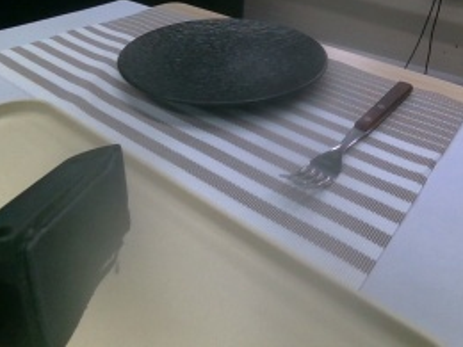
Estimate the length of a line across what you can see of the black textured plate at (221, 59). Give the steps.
True size ≈ 19.9 cm
Opposite edges: (118, 63), (326, 63)
Apparent size = 326 - 118 = 208 px
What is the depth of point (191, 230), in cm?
22.4
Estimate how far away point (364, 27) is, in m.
1.51
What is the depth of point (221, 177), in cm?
26.9
